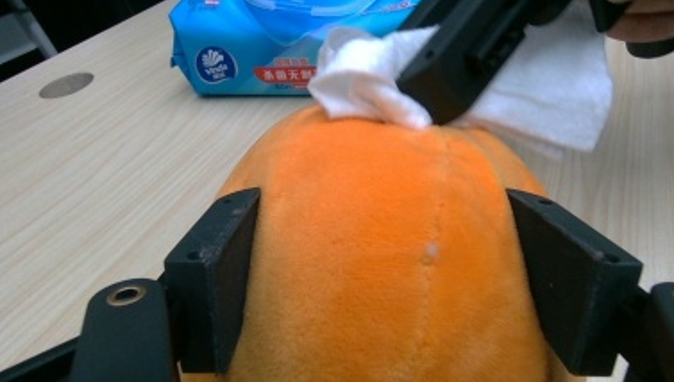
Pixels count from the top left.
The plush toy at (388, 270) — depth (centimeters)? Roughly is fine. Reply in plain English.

The distance between the lens and the plush toy at (388, 270) is 7 centimeters.

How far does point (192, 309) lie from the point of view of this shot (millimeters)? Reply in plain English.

Measured from the camera, point (192, 309) is 67 millimeters away.

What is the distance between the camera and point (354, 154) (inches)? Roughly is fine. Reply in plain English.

Point (354, 154) is at a depth of 3 inches.

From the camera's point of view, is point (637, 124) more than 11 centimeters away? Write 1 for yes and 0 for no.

1

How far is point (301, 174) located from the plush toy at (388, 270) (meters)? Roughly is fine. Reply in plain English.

Between point (301, 174) and the plush toy at (388, 270), the distance is 0.03 meters.

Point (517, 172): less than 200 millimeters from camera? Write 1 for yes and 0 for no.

1

